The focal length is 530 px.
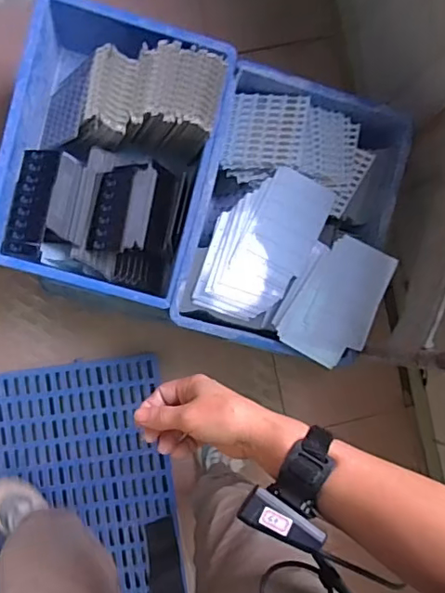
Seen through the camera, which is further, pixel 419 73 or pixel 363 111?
pixel 419 73

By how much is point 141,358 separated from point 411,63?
0.840m

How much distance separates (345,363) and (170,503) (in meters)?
0.548

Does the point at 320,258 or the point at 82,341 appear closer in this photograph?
the point at 320,258

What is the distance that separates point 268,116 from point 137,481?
0.830 metres

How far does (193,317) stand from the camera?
39.12 inches

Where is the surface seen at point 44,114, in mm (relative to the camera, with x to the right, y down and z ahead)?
(-345, -346, 1050)

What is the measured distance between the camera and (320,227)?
99.7cm

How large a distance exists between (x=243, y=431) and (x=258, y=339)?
0.530m

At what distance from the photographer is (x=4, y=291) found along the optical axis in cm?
120.5

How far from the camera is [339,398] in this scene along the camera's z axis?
1.310 m

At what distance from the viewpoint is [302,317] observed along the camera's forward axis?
976mm

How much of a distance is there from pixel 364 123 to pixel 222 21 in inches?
19.60

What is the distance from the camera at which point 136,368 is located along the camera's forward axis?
4.061 feet

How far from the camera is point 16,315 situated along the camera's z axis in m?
1.200

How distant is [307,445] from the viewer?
16.91 inches

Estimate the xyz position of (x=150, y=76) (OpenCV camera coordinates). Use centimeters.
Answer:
(-12.4, -36.4, 93.6)

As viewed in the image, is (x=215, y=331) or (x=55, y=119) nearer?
(x=215, y=331)

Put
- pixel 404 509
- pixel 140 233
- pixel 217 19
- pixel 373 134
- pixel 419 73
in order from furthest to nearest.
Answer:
pixel 217 19 > pixel 419 73 > pixel 373 134 > pixel 140 233 > pixel 404 509

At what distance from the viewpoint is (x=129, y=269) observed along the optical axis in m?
1.024

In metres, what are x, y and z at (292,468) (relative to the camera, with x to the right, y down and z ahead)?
(0.056, 0.139, 0.423)

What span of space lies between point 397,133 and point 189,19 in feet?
1.982

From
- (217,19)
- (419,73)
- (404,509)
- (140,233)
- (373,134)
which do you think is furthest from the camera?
(217,19)
